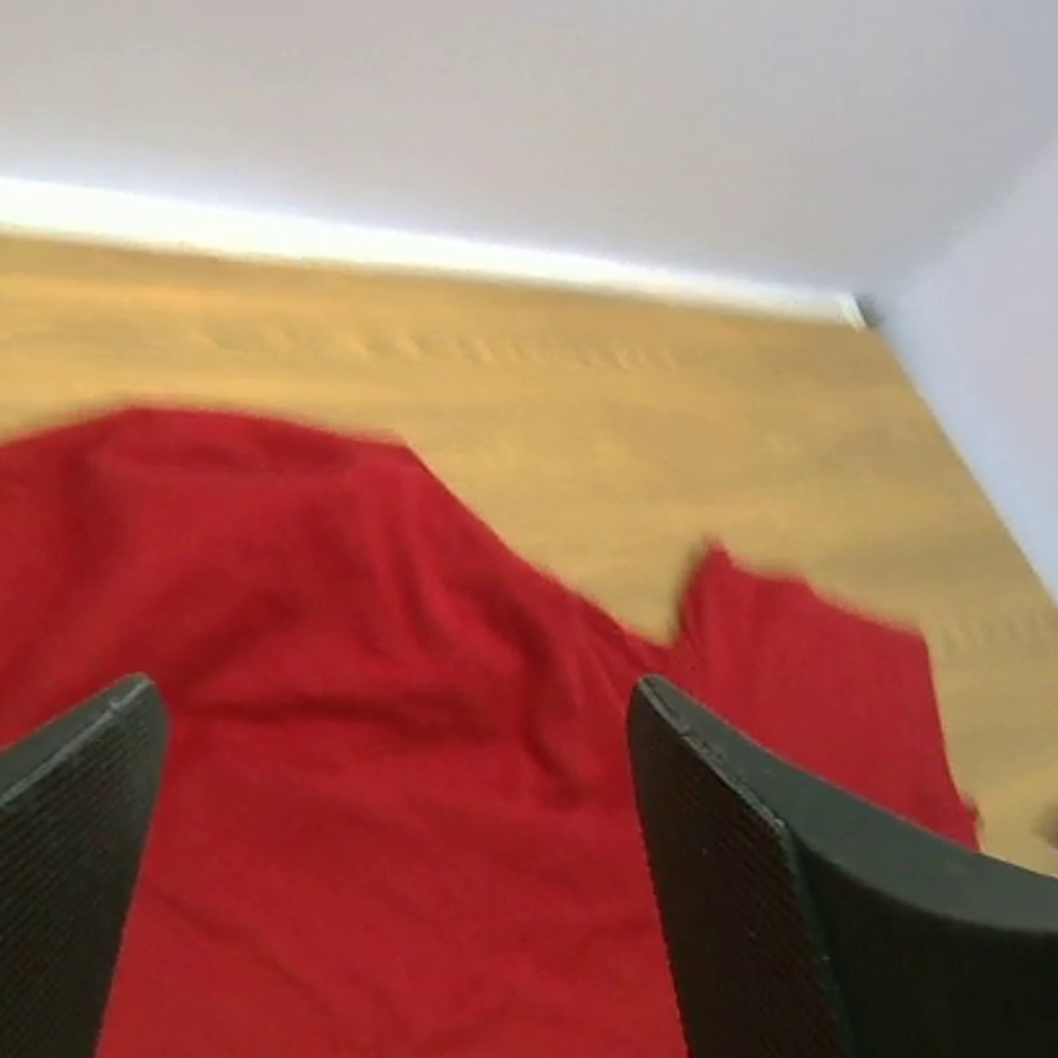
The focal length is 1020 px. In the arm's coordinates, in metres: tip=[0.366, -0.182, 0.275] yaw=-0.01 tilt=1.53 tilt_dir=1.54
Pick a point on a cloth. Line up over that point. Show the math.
Cloth: pixel (392, 965)
Going straight down, the gripper lands at: (110, 1055)
Offset right in the picture ≈ 0.101 m
Offset up in the picture ≈ 0.040 m
Picture right, in the arm's axes = (cos(yaw), sin(yaw)) = (cos(-0.01), sin(-0.01)) = (1.000, -0.010)
Picture up, in the arm's axes = (-sin(yaw), cos(yaw)) = (0.010, 1.000)
Move = offset right × picture right + offset up × picture up = 0.101 × (1.000, -0.010) + 0.040 × (0.010, 1.000) = (0.101, 0.039) m
New position = tip + move = (0.366, -0.182) + (0.101, 0.039) = (0.467, -0.143) m
Length of the move = √(0.101² + 0.039²) = 0.108 m
Lined up already (within 0.02 m)? 0.108 ≥ 0.02, so no
